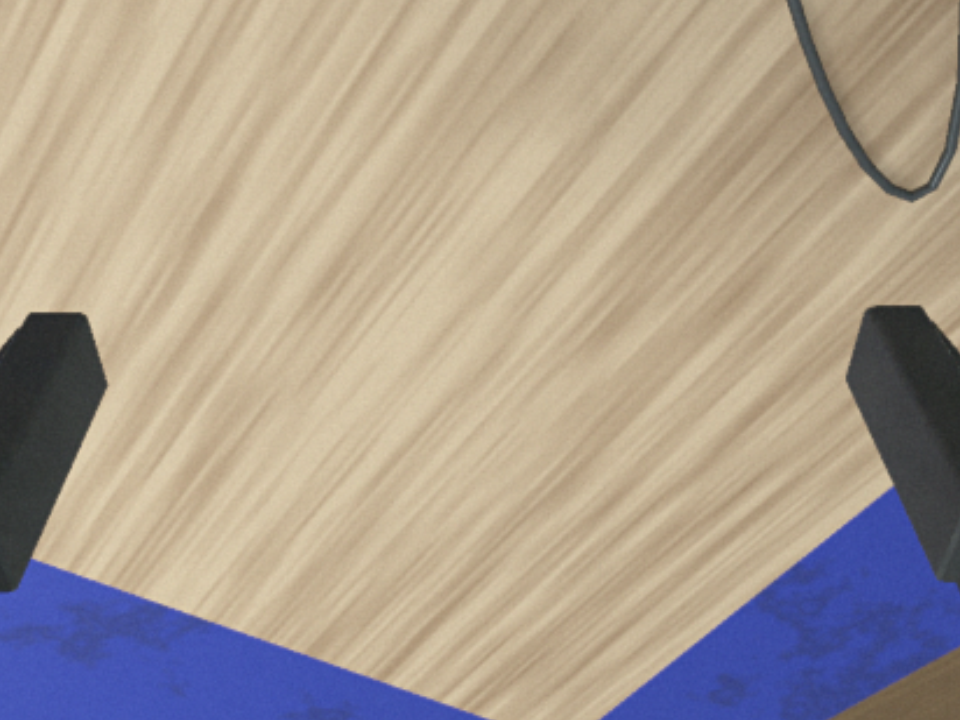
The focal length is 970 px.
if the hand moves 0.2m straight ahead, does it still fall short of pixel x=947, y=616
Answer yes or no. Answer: no
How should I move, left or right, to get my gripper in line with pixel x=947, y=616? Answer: Confirmed: right.
